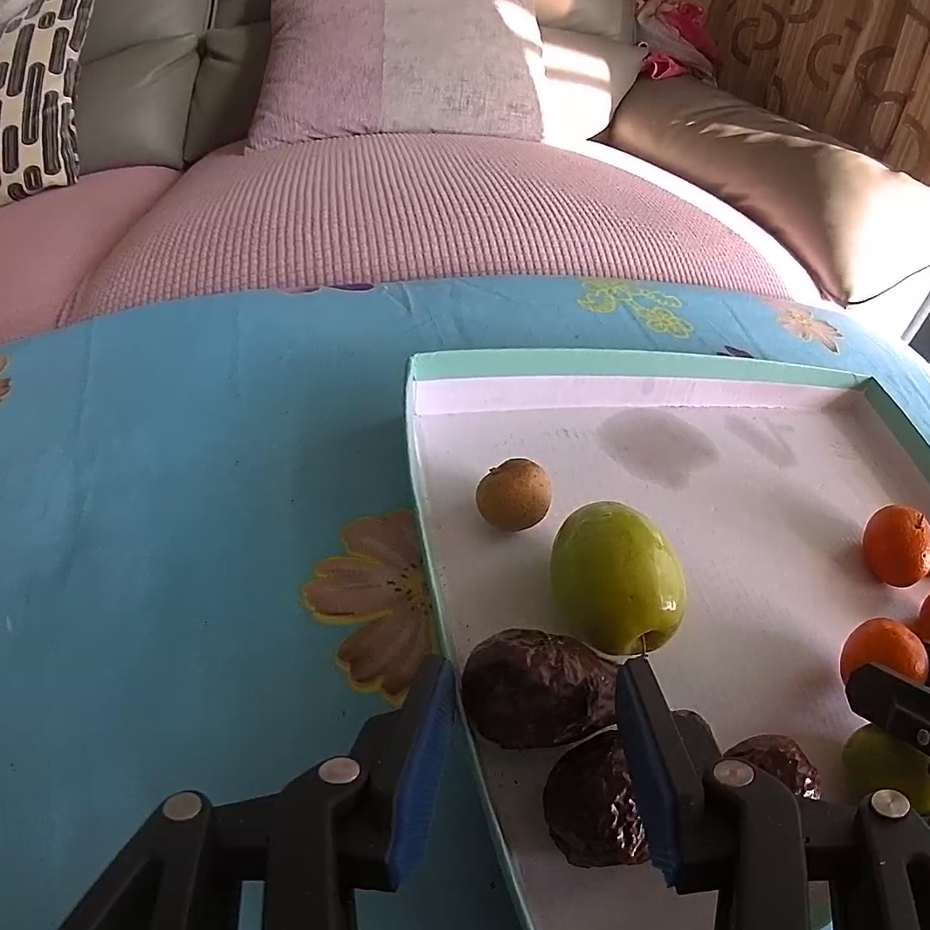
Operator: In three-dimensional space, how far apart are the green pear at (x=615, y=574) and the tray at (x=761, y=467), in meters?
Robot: Approx. 0.143 m
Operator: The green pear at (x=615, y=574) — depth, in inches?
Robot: Approx. 5.9 in
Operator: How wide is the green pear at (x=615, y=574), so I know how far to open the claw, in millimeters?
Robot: Approx. 39 mm
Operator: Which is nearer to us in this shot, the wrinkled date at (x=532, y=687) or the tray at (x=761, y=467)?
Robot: The wrinkled date
